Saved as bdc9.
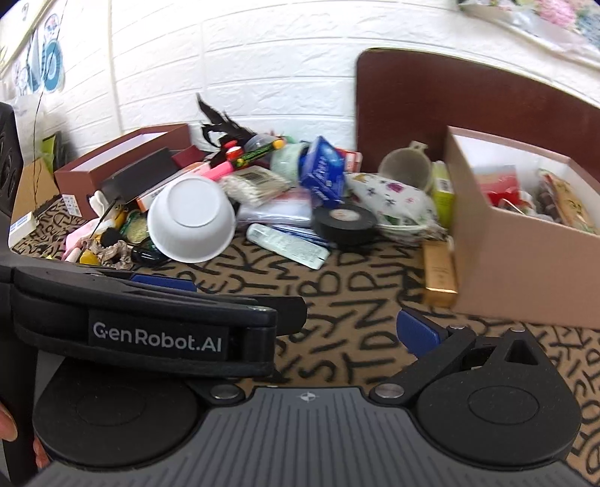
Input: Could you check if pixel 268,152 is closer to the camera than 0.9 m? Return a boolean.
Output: True
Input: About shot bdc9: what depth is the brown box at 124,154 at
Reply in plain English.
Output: Maybe 0.41 m.
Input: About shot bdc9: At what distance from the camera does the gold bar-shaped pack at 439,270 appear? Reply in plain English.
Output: About 0.26 m from the camera.
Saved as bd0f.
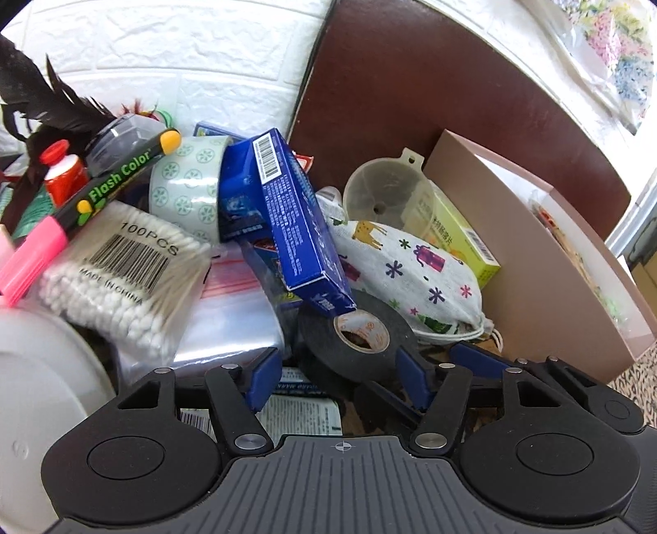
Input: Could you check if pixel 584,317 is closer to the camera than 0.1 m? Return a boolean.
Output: False
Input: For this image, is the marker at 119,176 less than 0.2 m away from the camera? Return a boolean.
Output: True
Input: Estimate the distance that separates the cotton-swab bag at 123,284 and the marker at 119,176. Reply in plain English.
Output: 0.06 m
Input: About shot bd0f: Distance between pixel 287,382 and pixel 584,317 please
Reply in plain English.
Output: It's about 0.20 m.
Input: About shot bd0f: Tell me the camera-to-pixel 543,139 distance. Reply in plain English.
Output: 0.34 m from the camera.
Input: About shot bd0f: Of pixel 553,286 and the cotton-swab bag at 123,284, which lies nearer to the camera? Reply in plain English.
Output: Pretty sure it's the cotton-swab bag at 123,284.
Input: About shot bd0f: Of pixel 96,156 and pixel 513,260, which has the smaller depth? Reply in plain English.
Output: Pixel 96,156 is closer.
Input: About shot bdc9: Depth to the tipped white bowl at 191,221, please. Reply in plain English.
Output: Around 0.29 m.
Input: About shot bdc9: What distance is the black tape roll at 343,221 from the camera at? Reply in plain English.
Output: The depth is 0.32 m.
